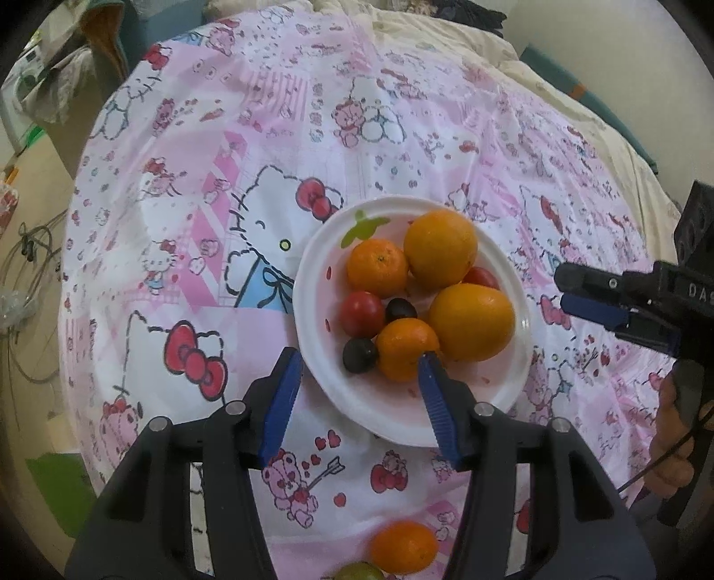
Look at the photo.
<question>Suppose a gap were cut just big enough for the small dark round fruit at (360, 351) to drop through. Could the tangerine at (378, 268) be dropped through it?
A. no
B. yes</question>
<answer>A. no</answer>
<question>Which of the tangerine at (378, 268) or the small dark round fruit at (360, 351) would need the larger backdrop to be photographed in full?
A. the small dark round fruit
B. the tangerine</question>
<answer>B. the tangerine</answer>
